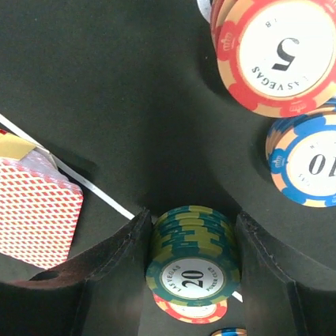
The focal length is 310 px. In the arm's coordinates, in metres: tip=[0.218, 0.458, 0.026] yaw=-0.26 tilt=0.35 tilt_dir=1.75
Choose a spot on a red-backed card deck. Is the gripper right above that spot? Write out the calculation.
Red-backed card deck: at (18, 197)
Where the gripper would land: (193, 218)
Offset right in the image ≈ -0.078 m
Offset up in the image ≈ 0.012 m
Image right, in the arm's axes = (cos(yaw), sin(yaw)) = (cos(-0.26), sin(-0.26)) = (0.966, -0.257)
Image up, in the arm's axes = (-sin(yaw), cos(yaw)) = (0.257, 0.966)
Move = offset right × image right + offset up × image up = -0.078 × (0.966, -0.257) + 0.012 × (0.257, 0.966) = (-0.072, 0.032) m
New position = tip + move = (0.218, 0.458) + (-0.072, 0.032) = (0.146, 0.490) m
Length of the move = √((-0.072)² + 0.032²) = 0.079 m
Lined up (within 0.02 m)? 0.079 ≥ 0.02, so no
